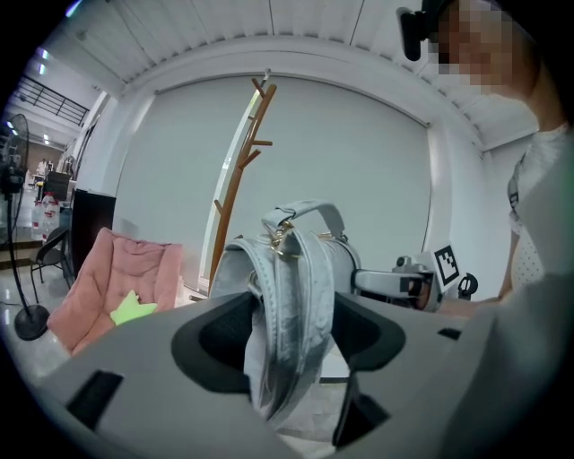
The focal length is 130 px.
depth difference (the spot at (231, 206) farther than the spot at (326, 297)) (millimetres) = 368
